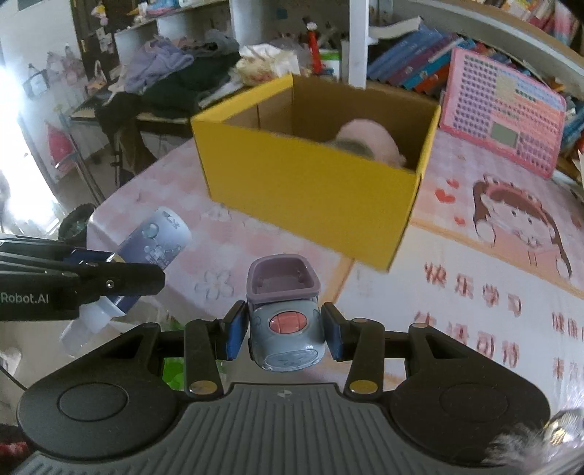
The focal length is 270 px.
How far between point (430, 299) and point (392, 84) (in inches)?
23.38

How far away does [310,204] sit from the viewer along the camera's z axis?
257 mm

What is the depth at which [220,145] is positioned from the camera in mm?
270

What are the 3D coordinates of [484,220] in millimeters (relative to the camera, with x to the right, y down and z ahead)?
(287, -33, 307)

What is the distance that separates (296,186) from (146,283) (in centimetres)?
16.1

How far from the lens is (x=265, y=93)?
1.133 ft

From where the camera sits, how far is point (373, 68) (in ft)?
1.90

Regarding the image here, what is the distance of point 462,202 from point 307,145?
271 mm

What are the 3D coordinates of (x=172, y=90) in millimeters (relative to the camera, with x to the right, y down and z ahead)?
(-259, -361, 537)

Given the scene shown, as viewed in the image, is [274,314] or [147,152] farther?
[147,152]

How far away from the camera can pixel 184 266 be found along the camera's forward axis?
281mm

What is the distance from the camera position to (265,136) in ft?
0.75

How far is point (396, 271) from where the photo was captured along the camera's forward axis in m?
0.26

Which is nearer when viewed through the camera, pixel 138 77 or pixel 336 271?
pixel 336 271

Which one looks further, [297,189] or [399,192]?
[297,189]

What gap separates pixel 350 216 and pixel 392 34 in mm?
540

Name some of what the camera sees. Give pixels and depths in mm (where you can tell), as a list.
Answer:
- bottle [153, 249]: 157 mm
- grey toy car [284, 321]: 117 mm
- open yellow box [311, 183]: 239 mm
- pink keyboard toy [504, 113]

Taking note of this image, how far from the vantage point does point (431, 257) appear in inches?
10.71
